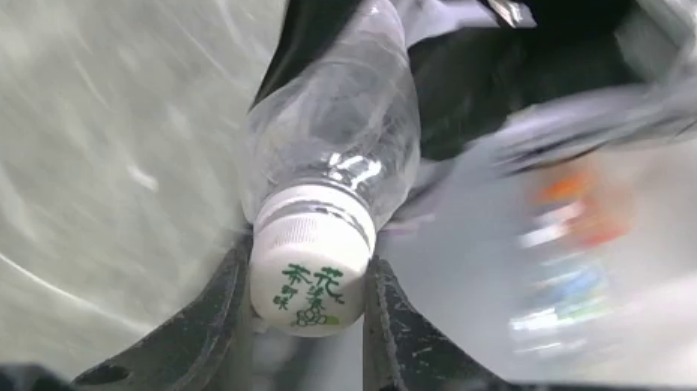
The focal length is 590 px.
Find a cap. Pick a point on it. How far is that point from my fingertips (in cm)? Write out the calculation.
Where the fingertips would meet: at (319, 266), depth ≈ 14.9 cm
Cap: at (312, 249), depth ≈ 13.0 cm
Ahead = object depth - fingertip depth = 13.0 - 14.9 = -1.9 cm
Right of the fingertips ≈ -0.1 cm
Down from the fingertips ≈ -0.6 cm
Straight-line distance = √(ahead² + right² + down²) = √((-1.9)² + (-0.1)² + (-0.6)²) = 2.0 cm
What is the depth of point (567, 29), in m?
0.167
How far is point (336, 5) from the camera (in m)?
0.164
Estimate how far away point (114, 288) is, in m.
0.335
